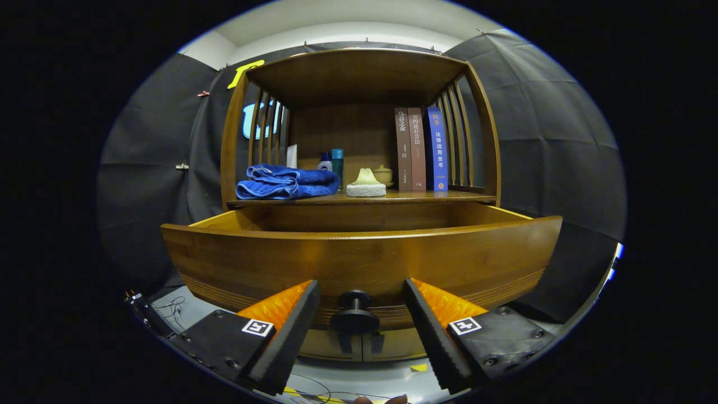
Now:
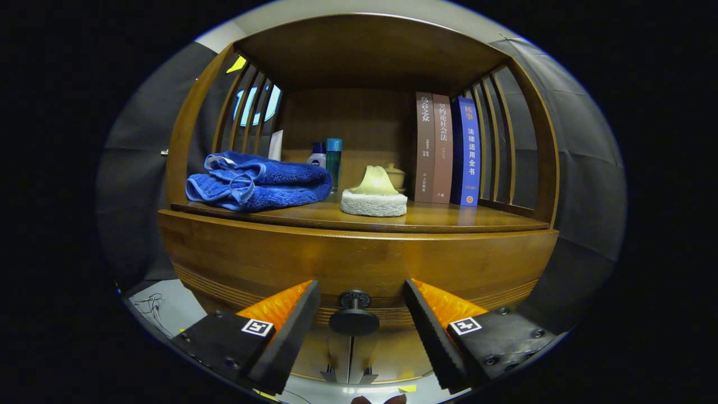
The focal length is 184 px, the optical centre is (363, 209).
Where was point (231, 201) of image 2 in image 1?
[281, 195]
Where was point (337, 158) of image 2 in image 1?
[340, 163]
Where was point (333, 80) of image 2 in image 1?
[330, 100]
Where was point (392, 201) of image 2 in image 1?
[375, 187]
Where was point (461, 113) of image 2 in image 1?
[430, 120]
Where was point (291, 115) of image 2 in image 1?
[300, 130]
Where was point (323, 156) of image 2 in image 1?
[329, 162]
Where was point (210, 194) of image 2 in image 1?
[262, 192]
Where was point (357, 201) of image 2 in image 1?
[355, 188]
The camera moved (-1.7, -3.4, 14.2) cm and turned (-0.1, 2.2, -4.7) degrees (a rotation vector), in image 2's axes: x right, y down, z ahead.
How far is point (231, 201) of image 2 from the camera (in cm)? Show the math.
Match in image 1: (281, 195)
Lens distortion: too large to triangulate
Estimated depth ~ 16.3 cm
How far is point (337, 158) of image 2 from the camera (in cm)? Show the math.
Match in image 1: (340, 163)
Lens distortion: too large to triangulate
Estimated depth ~ 41.0 cm
